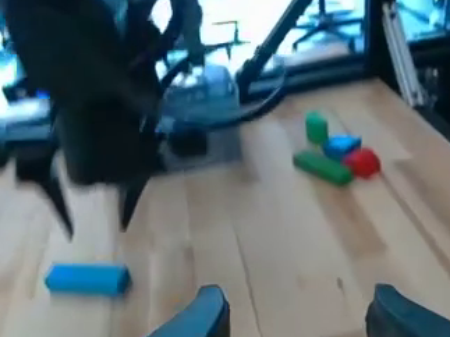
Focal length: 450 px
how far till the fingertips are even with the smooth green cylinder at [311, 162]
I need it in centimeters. 41.5
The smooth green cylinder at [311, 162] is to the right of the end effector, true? yes
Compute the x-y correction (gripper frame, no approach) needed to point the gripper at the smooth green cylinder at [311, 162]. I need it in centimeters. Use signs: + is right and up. [5.3, -4.6]
